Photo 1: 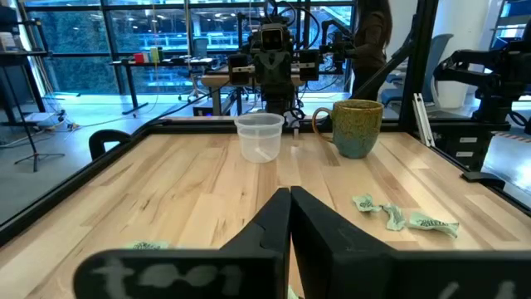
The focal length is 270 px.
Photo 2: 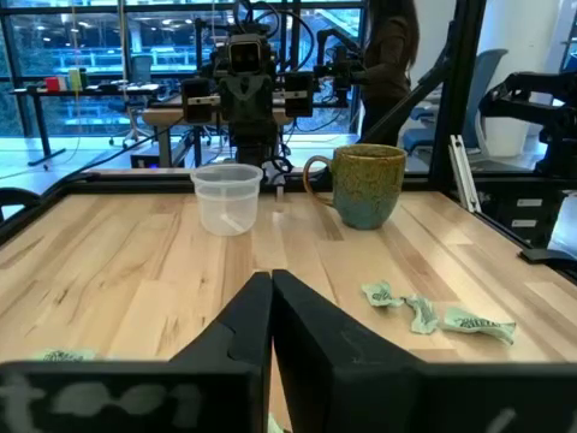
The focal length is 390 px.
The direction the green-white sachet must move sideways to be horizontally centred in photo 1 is left.
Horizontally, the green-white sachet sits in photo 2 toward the right.
